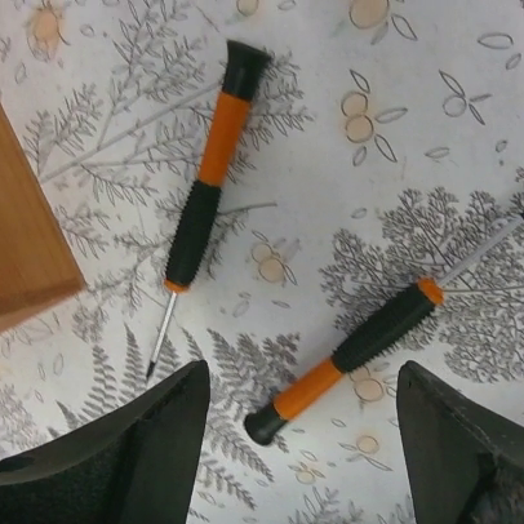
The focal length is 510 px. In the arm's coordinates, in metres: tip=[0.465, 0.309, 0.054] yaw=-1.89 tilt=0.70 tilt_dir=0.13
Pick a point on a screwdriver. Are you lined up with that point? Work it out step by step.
Screwdriver: pixel (416, 302)
Where the gripper would land if lowered vertically: (346, 330)
Gap right in the picture ≈ 0.028 m
Gap up in the picture ≈ 0.015 m
Picture right, in the arm's axes = (cos(yaw), sin(yaw)) = (cos(-1.89), sin(-1.89)) = (-0.314, -0.949)
Picture up, in the arm's axes = (-sin(yaw), cos(yaw)) = (0.949, -0.314)
Move = gap right × picture right + gap up × picture up = 0.028 × (-0.314, -0.949) + 0.015 × (0.949, -0.314) = (0.005, -0.031) m
Goal = tip + move = (0.465, 0.309) + (0.005, -0.031) = (0.470, 0.278) m
Length of the move = √(0.005² + (-0.031)²) = 0.031 m
Lined up (within 0.02 m)? 0.031 ≥ 0.02, so no
